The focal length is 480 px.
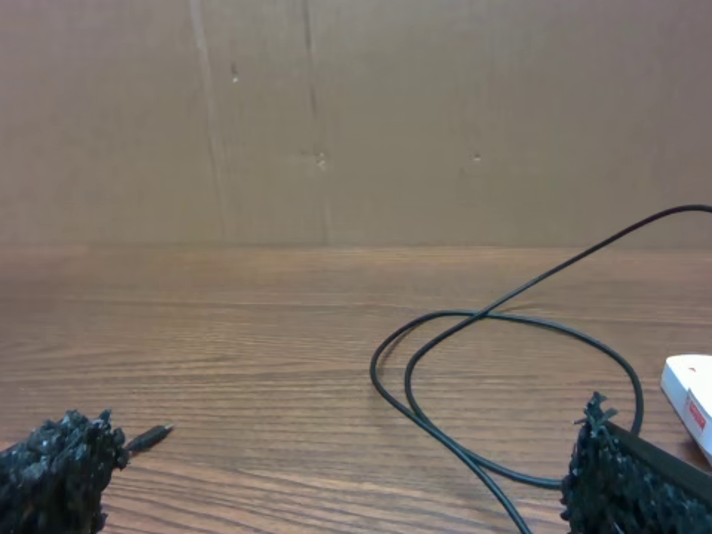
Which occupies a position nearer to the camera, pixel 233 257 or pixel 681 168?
pixel 681 168

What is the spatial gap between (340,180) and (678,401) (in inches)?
16.75

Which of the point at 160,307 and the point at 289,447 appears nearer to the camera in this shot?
the point at 289,447

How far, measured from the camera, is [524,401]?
364 millimetres

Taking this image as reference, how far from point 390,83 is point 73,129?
1.464ft

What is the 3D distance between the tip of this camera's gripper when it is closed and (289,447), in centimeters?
26.3

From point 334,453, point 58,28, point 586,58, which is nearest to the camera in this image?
point 334,453

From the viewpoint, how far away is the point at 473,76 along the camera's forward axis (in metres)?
0.543

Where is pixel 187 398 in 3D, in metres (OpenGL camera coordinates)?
(-0.138, -0.108, -0.392)

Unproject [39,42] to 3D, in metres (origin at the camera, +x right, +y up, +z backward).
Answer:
(-0.416, 0.295, -0.615)

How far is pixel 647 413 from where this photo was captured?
1.130 ft

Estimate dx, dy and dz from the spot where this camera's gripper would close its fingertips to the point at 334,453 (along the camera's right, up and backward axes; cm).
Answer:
(-1.2, -9.3, -23.5)

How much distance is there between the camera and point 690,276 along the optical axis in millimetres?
517

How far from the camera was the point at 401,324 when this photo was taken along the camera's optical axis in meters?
0.470

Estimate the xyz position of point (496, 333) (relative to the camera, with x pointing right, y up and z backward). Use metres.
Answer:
(0.129, -0.061, -0.446)

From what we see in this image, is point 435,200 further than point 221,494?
Yes

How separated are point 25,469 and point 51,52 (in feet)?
2.372

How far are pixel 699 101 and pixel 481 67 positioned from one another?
0.759 ft

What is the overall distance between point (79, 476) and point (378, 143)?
0.549 m

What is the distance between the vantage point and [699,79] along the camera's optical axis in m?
0.507

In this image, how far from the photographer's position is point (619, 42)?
505 millimetres

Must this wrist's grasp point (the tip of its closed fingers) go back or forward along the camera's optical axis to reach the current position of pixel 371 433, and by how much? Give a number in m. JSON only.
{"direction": "forward", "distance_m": 0.249}

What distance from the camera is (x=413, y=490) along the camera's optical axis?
299mm

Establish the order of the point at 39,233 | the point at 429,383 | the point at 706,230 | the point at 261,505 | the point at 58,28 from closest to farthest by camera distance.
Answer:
the point at 261,505 < the point at 429,383 < the point at 706,230 < the point at 58,28 < the point at 39,233

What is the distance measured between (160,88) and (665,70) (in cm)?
58.6

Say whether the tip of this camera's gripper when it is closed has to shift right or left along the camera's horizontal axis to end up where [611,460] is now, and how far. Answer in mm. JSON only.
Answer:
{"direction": "right", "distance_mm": 47}

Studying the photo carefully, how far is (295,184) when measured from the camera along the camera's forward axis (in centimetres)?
63.3
